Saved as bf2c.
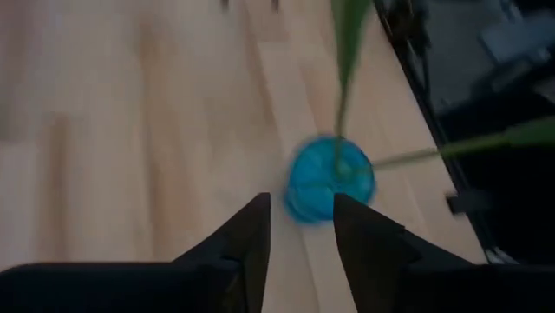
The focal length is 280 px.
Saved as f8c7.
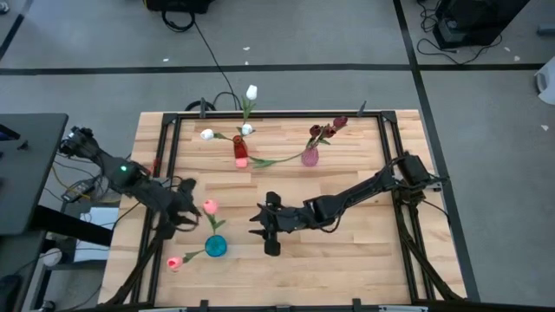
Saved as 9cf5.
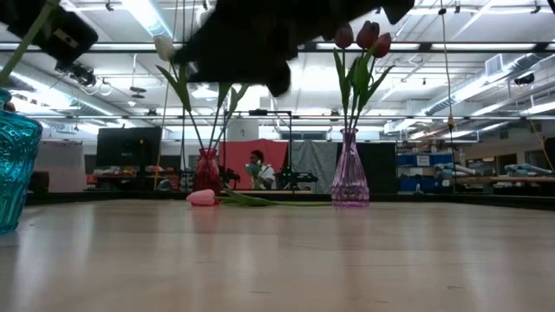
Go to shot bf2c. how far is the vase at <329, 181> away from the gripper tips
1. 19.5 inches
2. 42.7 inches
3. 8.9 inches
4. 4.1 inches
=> 4.
